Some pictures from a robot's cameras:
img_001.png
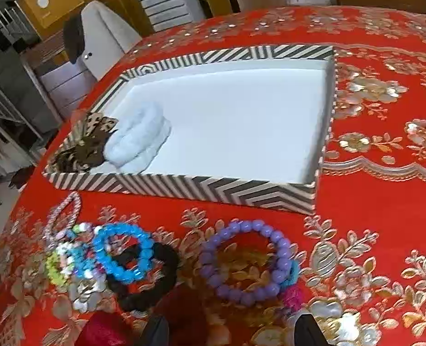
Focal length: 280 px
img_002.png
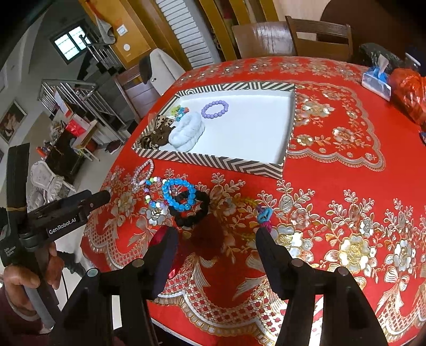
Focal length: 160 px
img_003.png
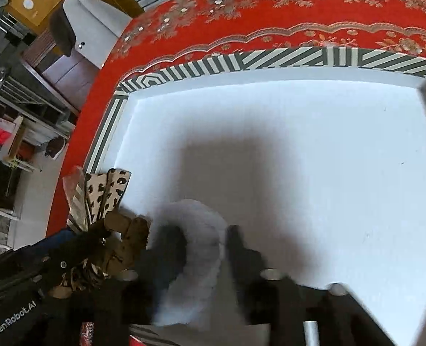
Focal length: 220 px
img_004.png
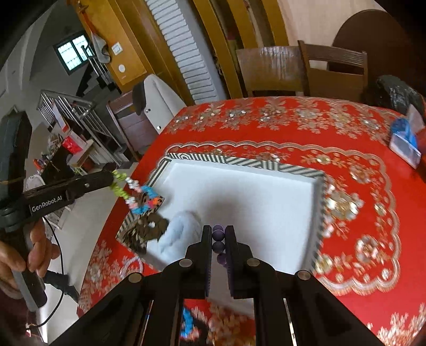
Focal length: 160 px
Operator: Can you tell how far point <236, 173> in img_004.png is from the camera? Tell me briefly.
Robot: That's 314 mm.
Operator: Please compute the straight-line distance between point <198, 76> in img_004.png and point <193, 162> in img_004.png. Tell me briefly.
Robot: approx 856 mm
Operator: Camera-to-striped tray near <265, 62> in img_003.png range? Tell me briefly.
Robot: Somewhere near 166 mm.
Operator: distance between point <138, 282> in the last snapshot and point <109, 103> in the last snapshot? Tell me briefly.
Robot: Close to 1116 mm.
